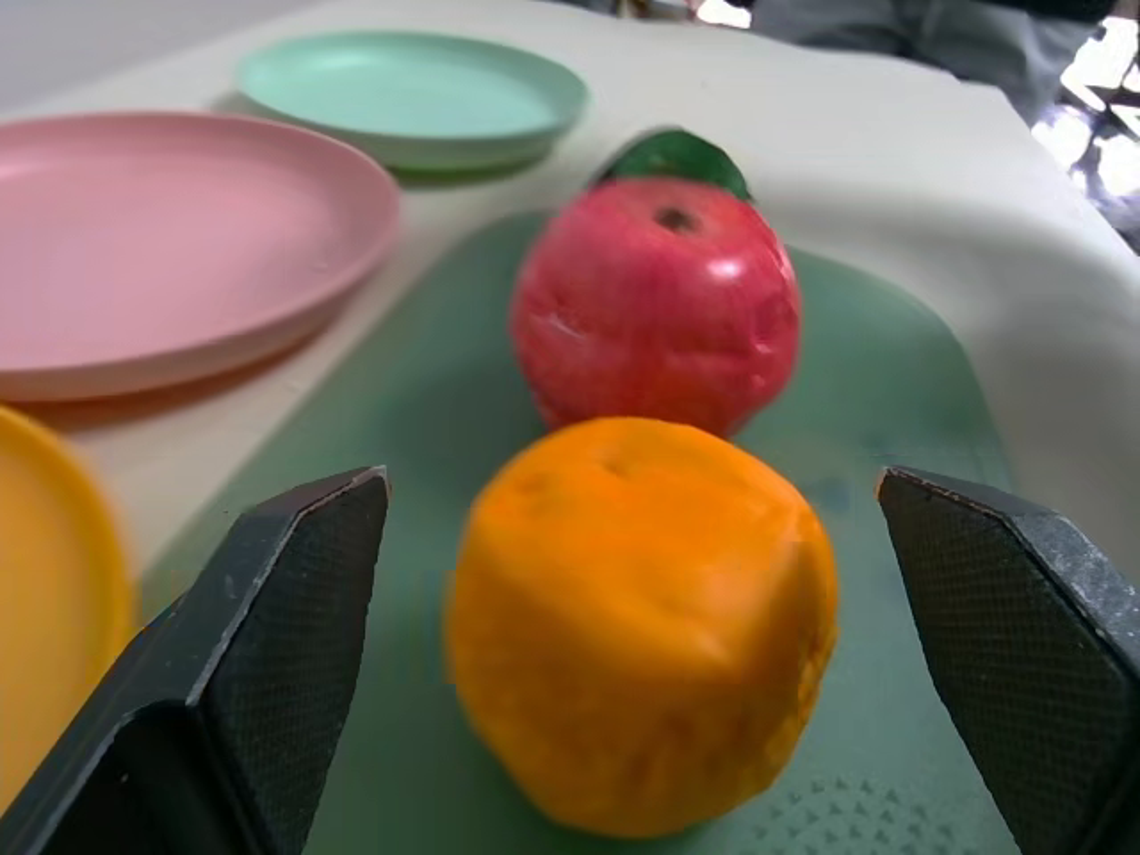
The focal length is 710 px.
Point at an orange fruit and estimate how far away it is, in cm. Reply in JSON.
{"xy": [640, 615], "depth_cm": 9.3}
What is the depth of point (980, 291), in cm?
30.9
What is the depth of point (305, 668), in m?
0.07
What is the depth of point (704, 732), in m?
0.09
